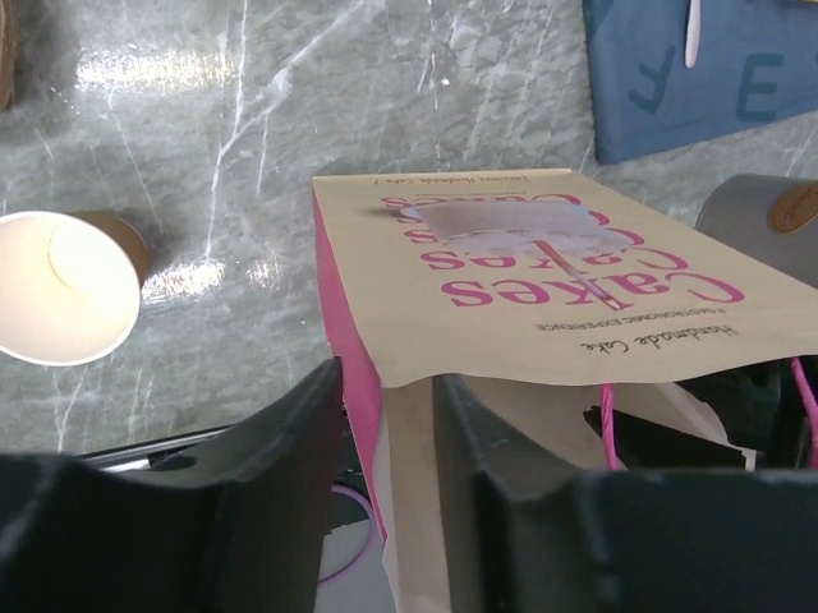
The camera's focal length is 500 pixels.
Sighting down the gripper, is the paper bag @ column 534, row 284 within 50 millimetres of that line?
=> no
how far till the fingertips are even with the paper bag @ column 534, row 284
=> 6.2 centimetres ahead.
